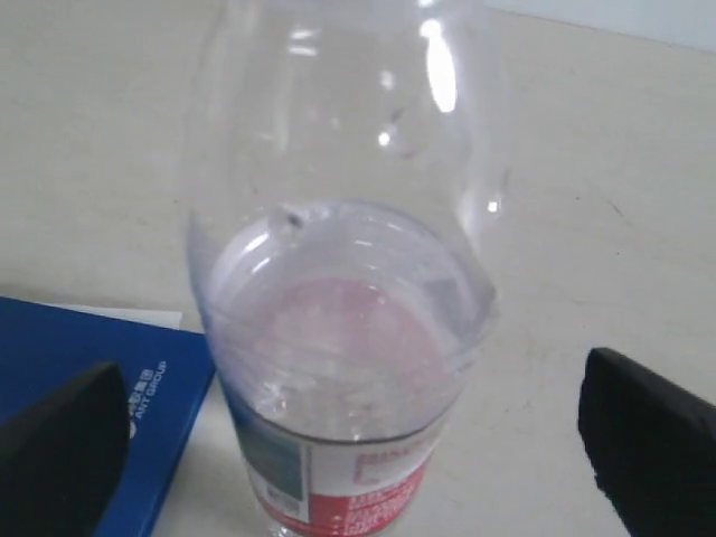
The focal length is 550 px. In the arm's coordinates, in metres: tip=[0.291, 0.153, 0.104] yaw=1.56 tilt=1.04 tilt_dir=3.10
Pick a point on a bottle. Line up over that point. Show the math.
Bottle: pixel (344, 168)
Spot straight below the gripper: (339, 527)
Error right in the image ≈ 0.000 m
Error up in the image ≈ 0.207 m
Image right, in the arm's axes = (cos(yaw), sin(yaw)) = (cos(1.56), sin(1.56)) = (0.011, 1.000)
Image up, in the arm's axes = (-sin(yaw), cos(yaw)) = (-1.000, 0.011)
Move = error right · image right + error up · image up = 0.000 · (0.011, 1.000) + 0.207 · (-1.000, 0.011) = (-0.207, 0.002) m
Goal = tip + move = (0.291, 0.153) + (-0.207, 0.002) = (0.084, 0.155) m
Distance to move = √((-0.207)² + 0.002²) = 0.207 m
Already lined up (within 0.02 m)? 0.207 ≥ 0.02, so no
